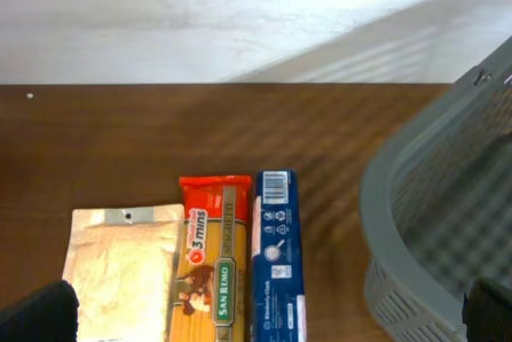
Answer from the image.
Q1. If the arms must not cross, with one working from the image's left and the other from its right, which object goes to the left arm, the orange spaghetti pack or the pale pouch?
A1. The pale pouch

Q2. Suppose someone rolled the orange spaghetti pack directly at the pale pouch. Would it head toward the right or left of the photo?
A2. Left

